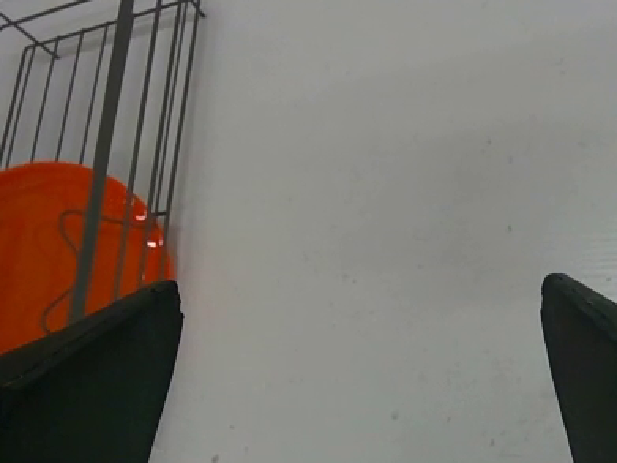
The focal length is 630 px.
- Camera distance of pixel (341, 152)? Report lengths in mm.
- ~433 millimeters
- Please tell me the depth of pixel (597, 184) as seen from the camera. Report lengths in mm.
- ~341 millimeters
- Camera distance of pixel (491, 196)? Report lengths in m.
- ~0.371 meters
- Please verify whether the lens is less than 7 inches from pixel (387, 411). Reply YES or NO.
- NO
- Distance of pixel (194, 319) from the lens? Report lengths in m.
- ~0.454 meters
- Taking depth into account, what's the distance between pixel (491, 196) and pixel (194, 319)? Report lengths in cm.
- ~22.4 centimeters
